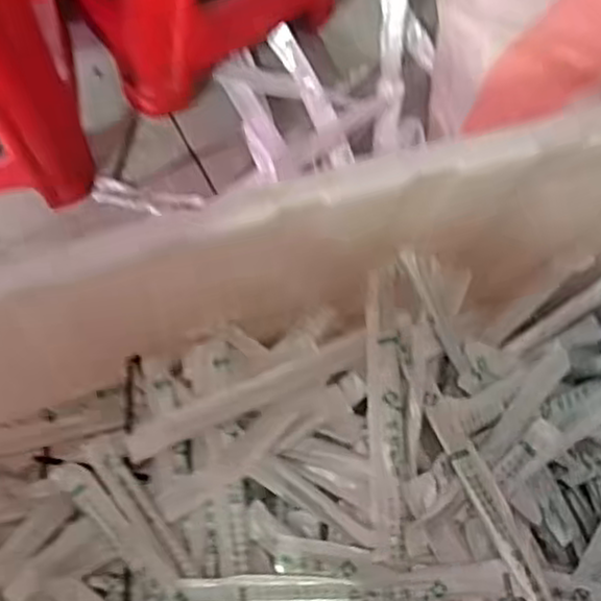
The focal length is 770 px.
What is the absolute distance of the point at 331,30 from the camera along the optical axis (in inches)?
41.70

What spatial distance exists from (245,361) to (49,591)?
249 millimetres

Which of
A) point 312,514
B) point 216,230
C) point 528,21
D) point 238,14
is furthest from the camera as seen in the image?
point 238,14

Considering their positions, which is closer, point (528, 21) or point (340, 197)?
point (340, 197)

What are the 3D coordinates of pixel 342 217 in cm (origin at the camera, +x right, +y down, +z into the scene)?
(2.6, -5.3, 53.5)

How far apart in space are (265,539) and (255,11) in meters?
0.608

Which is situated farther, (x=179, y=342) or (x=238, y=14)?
(x=238, y=14)

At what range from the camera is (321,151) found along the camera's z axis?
0.973 meters

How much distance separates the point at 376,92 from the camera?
1002 millimetres

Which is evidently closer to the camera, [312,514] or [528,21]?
[312,514]

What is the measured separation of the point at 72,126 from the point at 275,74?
272 millimetres

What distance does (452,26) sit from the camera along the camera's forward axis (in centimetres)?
91.7

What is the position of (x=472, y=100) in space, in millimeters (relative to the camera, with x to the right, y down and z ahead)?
(187, -217, 925)

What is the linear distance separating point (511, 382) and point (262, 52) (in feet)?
1.865

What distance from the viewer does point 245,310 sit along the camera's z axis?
0.636 meters

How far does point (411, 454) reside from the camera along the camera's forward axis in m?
0.613

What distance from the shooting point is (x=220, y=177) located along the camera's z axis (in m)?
0.972

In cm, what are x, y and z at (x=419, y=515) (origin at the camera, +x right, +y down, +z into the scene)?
(9.0, 16.6, 58.4)

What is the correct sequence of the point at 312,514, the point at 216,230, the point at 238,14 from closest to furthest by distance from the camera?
the point at 216,230 < the point at 312,514 < the point at 238,14

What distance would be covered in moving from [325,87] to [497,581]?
0.657m

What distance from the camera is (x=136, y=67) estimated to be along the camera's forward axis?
91.7 centimetres

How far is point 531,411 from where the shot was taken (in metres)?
0.662

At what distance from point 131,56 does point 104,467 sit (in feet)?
1.666
